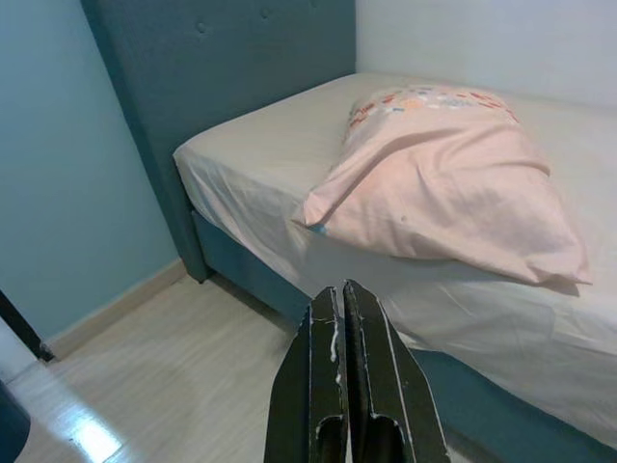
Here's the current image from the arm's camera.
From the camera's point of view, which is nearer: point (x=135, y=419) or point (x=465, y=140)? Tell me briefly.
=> Depth-wise, of point (x=135, y=419) and point (x=465, y=140), the nearer is point (x=465, y=140).
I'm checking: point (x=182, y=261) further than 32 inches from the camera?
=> Yes.
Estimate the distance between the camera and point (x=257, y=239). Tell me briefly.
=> The image puts point (x=257, y=239) at a depth of 33.2 inches.
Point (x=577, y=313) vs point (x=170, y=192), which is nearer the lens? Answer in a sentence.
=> Of point (x=577, y=313) and point (x=170, y=192), the one in front from the camera's view is point (x=577, y=313).
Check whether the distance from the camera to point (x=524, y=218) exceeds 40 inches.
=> No.
